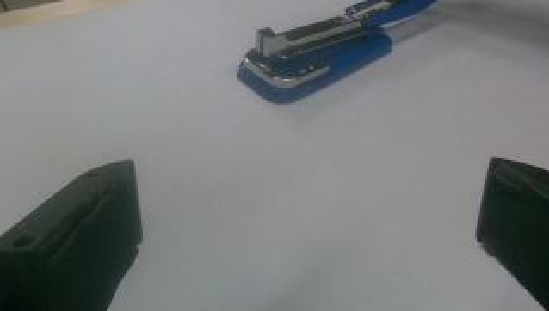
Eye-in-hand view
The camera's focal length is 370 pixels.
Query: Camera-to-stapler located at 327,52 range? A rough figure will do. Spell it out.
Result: Eleven inches
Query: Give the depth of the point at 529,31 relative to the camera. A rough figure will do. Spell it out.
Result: Fourteen inches
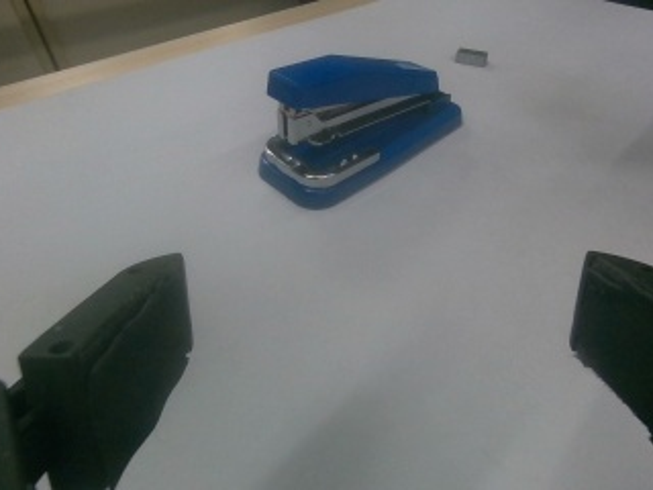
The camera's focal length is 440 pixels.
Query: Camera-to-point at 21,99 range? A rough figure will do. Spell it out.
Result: Fifteen inches
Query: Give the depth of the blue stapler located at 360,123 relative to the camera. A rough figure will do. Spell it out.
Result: Ten inches
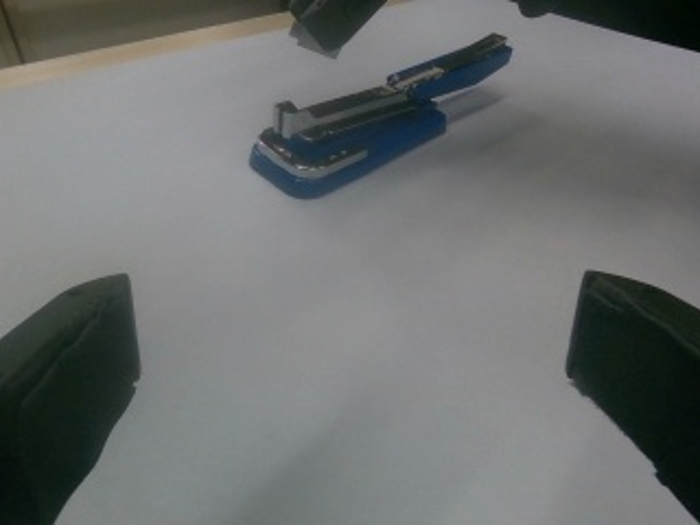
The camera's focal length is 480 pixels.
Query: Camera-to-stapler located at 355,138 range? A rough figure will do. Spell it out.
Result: Eleven inches
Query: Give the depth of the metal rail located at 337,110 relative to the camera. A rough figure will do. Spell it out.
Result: Eleven inches
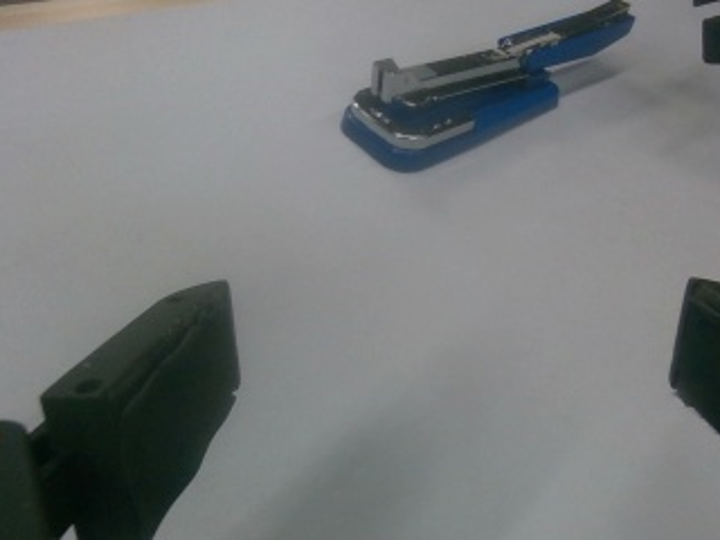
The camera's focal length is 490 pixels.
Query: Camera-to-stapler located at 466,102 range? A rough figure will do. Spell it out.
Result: Ten inches
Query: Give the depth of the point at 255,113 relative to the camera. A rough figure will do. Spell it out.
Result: Ten inches
